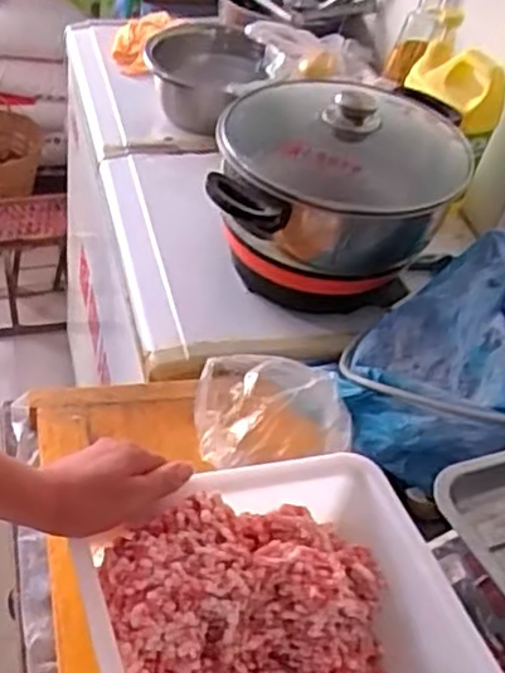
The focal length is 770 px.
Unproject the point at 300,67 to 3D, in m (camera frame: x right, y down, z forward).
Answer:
(0.069, -0.444, 1.430)

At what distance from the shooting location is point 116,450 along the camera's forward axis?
0.60 m

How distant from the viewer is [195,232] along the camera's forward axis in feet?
4.32

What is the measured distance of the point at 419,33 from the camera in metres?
1.38

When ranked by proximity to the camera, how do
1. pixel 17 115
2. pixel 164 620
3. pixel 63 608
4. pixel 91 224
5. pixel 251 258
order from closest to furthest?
pixel 164 620, pixel 63 608, pixel 251 258, pixel 91 224, pixel 17 115

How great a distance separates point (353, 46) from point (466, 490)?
1.00 metres

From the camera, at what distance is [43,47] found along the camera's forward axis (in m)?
2.23

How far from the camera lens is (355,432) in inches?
34.34

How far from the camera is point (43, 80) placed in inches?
93.13

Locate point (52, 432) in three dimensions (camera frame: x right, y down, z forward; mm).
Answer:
(-219, 105, 824)

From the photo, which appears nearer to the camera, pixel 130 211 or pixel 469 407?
pixel 469 407

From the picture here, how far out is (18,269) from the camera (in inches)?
85.67

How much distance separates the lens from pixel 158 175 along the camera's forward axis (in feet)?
4.30

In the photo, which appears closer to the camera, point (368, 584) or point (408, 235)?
point (368, 584)

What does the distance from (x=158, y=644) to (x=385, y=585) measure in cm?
22.0

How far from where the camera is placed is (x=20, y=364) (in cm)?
219.0

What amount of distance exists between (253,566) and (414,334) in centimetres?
40.3

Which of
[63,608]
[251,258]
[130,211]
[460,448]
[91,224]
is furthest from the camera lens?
[91,224]

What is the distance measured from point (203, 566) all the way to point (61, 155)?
2201 millimetres

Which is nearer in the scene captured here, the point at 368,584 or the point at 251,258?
the point at 368,584

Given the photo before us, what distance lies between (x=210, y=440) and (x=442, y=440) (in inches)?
9.21

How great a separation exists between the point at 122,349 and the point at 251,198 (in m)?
1.29

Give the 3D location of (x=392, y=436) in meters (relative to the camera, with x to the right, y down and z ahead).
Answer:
(0.143, 0.109, 0.845)
